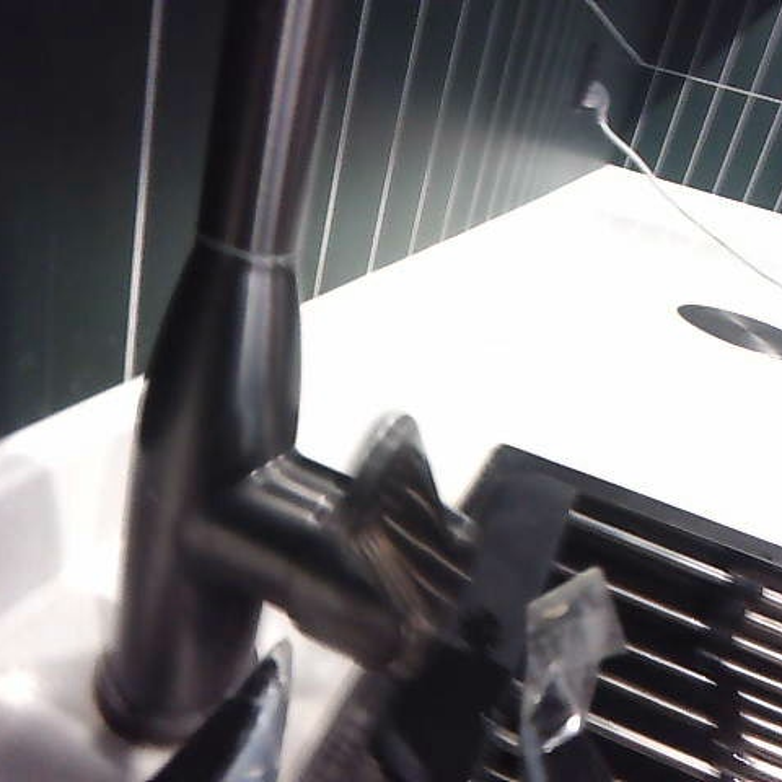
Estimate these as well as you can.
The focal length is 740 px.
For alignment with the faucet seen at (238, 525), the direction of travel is left.
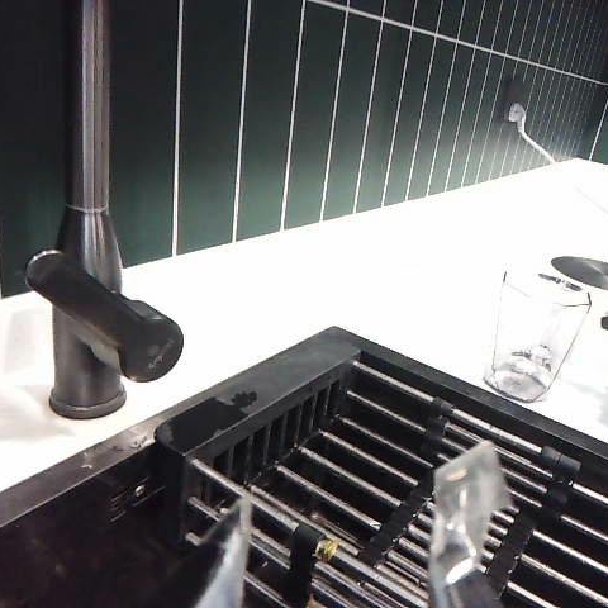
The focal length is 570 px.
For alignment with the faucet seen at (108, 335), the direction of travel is left.
